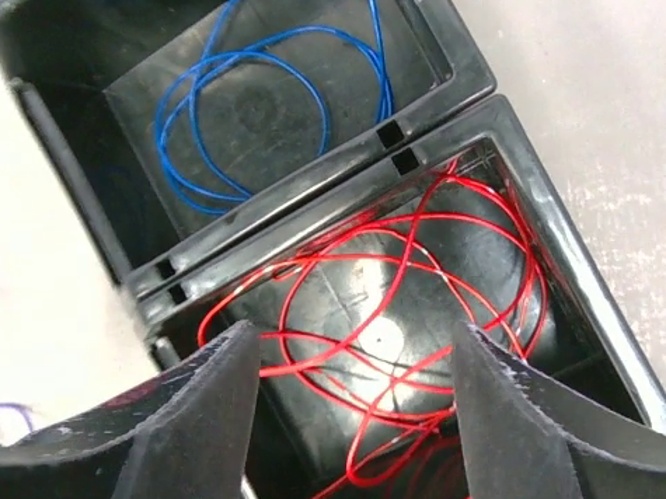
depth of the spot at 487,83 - 0.160 m
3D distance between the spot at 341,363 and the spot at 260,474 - 0.060 m
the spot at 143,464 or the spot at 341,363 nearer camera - The spot at 143,464
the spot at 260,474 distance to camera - 0.239 m
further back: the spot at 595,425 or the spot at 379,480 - The spot at 379,480
